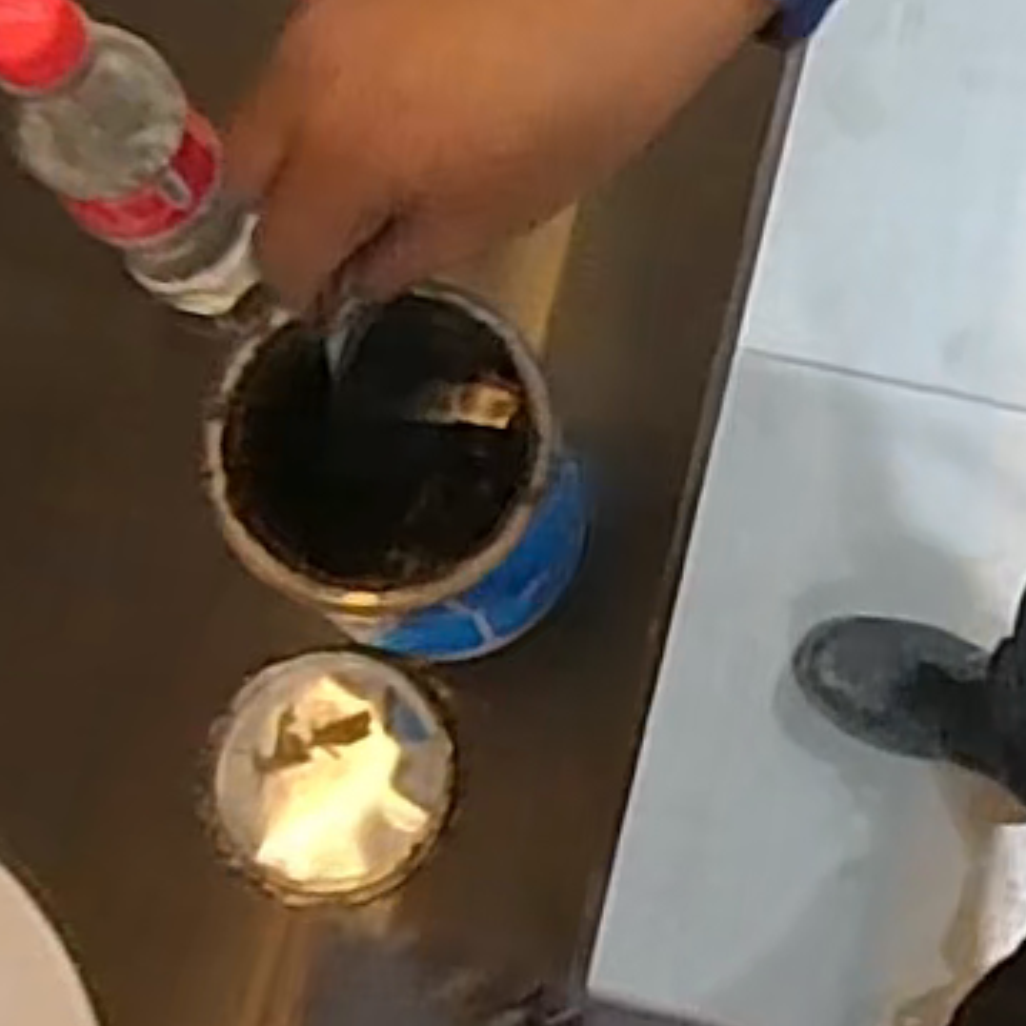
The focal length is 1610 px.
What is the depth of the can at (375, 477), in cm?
54.6
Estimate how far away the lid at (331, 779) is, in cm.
58.7
